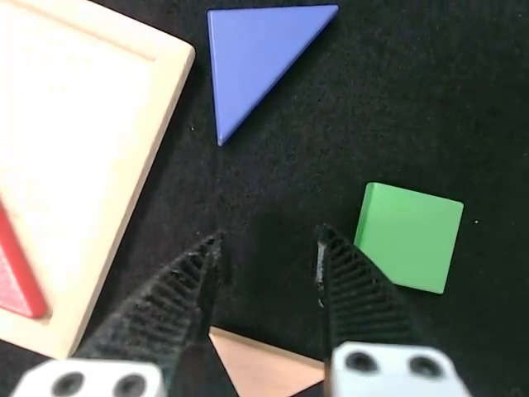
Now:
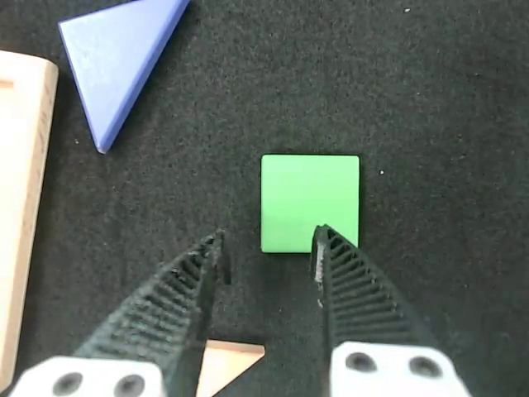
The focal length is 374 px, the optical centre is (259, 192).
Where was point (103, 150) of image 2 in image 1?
[221, 143]
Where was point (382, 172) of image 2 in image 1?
[476, 221]
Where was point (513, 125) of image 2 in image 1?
out of view
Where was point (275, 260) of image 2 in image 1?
hidden
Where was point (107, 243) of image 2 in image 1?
[202, 233]
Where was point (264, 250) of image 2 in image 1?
hidden
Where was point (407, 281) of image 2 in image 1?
[479, 330]
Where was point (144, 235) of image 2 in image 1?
[238, 233]
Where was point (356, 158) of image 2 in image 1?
[461, 205]
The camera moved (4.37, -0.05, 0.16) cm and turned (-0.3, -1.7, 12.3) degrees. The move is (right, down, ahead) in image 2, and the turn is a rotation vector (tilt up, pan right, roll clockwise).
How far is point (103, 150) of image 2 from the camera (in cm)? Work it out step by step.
In image 1: (221, 143)
Lens distortion: small
Corrected for the turn = (221, 143) rotated by (0.3, 1.7, -12.3) degrees = (222, 149)
Shift in x = 222 − 103 = 119 px
Pixels from centre = 222 − 259 = -37 px
Depth = (focal length × move right − pixels from centre × move ahead) ÷ shift = (374 × 4.37 − (-37) × 0.16) ÷ 119 = (1634.38 − (-5.92)) ÷ 119 = 1640.3 ÷ 119 = 13.8 cm
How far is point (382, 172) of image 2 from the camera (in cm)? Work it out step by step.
In image 1: (476, 221)
Lens distortion: small
Corrected for the turn = (476, 221) rotated by (0.3, 1.7, -12.3) degrees = (492, 171)
Shift in x = 492 − 382 = 110 px
Pixels from centre = 492 − 259 = 233 px
Depth = (focal length × move right − pixels from centre × move ahead) ÷ shift = (374 × 4.37 − 233 × 0.16) ÷ 110 = (1634.38 − 37.28) ÷ 110 = 1597.1 ÷ 110 = 14.5 cm
